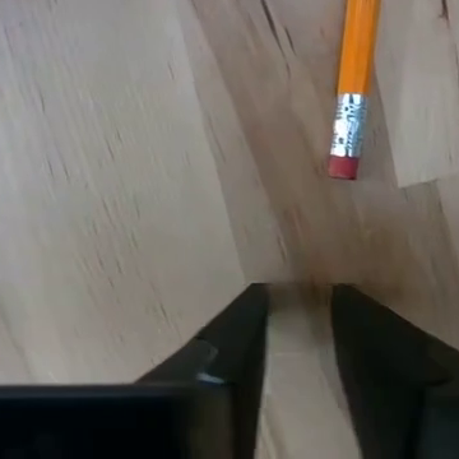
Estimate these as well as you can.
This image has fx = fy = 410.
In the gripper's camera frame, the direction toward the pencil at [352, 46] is up.
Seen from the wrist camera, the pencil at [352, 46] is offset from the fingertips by 0.4 in to the right.
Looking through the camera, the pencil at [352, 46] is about 3.8 in away.
